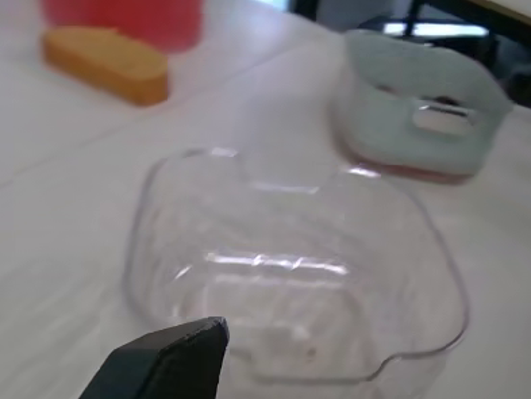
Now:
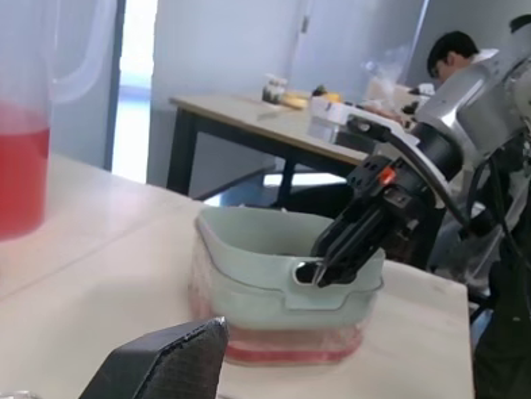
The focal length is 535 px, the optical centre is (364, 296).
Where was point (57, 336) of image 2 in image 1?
[226, 135]
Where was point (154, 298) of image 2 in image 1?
[302, 113]
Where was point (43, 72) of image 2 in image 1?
out of view
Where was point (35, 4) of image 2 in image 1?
out of view
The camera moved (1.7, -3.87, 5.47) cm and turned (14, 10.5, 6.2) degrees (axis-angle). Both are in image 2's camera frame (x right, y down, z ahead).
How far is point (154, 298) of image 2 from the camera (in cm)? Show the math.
Match in image 1: (302, 113)
Lens distortion: small
Corrected for the turn = (302, 113) rotated by (-14, -10.5, -6.2) degrees = (192, 259)
Disparity in y = 259 - 298 = -39 px
Pixels from centre = 259 - 296 = -37 px
Depth = (focal length * move down - pixels from centre * move ahead) / disparity = (535 * (-3.87) - (-37) * 5.47) / (-39) = (-2070.45 - (-202.39)) / (-39) = -1868.06 / (-39) = 47.9 cm
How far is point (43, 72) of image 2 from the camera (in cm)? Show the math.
Match in image 1: out of view, so can't triangulate
Depth by eye ~ 48.7 cm
